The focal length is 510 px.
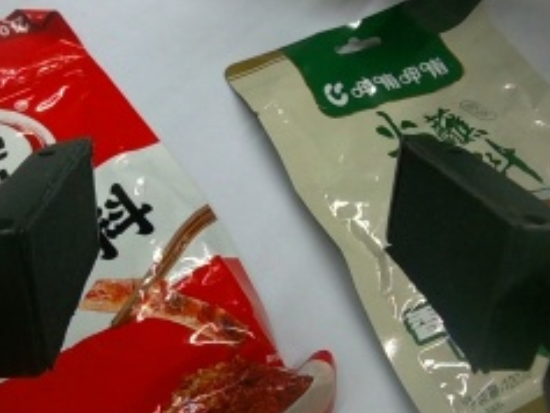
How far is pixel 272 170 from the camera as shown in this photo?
0.656ft

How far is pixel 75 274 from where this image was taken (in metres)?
0.090

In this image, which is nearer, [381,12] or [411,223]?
[411,223]

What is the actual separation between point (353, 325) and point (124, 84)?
0.136 metres

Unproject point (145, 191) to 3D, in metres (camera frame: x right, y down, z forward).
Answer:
(-0.047, -0.005, 0.177)

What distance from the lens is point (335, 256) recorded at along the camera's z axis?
0.184 m

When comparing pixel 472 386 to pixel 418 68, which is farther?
pixel 418 68

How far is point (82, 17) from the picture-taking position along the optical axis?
0.763 ft

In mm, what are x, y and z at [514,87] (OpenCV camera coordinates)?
(108, -55, 243)

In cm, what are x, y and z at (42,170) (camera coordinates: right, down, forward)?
(-4.3, -0.7, 8.8)

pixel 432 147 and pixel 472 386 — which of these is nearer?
pixel 432 147

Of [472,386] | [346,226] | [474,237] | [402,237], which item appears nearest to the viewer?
[474,237]

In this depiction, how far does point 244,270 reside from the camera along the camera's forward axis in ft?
0.560

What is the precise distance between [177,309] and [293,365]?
1.61 inches

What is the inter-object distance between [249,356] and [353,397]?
4.0 cm

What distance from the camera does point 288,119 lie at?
21.3 cm

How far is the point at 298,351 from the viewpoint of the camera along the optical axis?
163 millimetres

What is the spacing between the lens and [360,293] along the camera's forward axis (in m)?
0.175

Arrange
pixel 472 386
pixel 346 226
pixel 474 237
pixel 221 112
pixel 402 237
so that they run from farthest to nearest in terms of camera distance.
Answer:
pixel 221 112
pixel 346 226
pixel 472 386
pixel 402 237
pixel 474 237

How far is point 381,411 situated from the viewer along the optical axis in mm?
157

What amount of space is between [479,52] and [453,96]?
3.1 centimetres

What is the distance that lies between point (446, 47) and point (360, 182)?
3.52 inches

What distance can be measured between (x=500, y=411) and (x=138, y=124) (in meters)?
0.158
